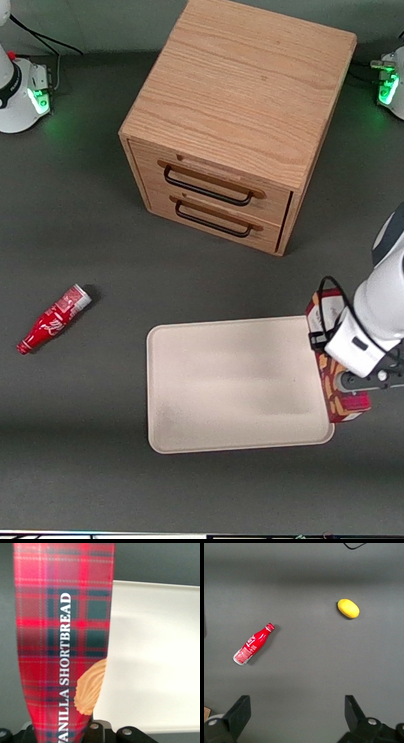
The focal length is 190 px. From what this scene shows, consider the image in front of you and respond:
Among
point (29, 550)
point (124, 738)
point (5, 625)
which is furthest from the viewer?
point (5, 625)

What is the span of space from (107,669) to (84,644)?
0.264 m

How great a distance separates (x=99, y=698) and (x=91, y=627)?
281 millimetres

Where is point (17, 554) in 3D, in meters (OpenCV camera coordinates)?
(-0.033, -0.035, 0.075)

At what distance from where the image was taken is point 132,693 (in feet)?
1.176

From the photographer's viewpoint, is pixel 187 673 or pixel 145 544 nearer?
pixel 145 544

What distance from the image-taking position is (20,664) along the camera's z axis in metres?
0.085

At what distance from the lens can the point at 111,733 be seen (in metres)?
0.117

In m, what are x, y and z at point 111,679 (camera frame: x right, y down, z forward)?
(0.020, 0.065, 0.349)

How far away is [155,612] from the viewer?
14.00 inches

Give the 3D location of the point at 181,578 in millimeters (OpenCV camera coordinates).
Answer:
(144, -114, 362)

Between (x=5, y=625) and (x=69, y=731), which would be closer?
(x=69, y=731)

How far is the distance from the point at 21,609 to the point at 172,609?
12.86 inches

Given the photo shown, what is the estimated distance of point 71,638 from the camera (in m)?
0.086

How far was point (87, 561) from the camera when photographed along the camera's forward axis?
0.081 metres

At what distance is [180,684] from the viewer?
0.376 metres

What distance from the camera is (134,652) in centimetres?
35.3

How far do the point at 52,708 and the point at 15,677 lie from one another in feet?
0.853

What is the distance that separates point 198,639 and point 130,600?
0.148 meters

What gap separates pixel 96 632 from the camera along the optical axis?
88 mm

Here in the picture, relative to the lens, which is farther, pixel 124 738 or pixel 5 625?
pixel 5 625

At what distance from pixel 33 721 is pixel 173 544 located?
37.2 cm

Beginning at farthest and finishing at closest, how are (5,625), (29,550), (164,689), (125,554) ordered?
1. (164,689)
2. (125,554)
3. (5,625)
4. (29,550)
